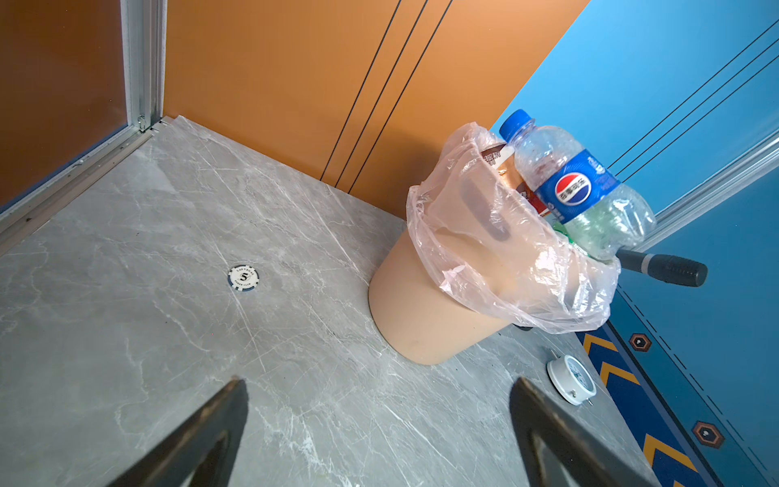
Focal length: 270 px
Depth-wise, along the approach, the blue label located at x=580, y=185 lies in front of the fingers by 20.2 cm.
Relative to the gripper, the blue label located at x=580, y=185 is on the right.
